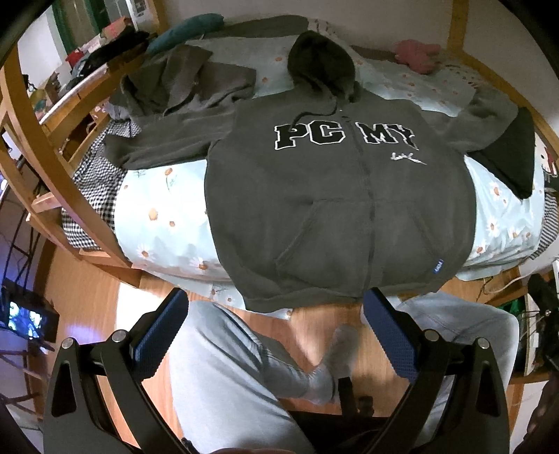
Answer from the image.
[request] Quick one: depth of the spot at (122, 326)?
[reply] approximately 0.850 meters
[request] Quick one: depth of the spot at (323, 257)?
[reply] approximately 0.431 meters
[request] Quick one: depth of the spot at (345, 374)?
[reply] approximately 0.596 meters
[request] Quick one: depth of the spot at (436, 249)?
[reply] approximately 0.404 meters
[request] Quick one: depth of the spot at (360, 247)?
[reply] approximately 0.418 meters
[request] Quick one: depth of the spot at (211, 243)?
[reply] approximately 0.449 meters
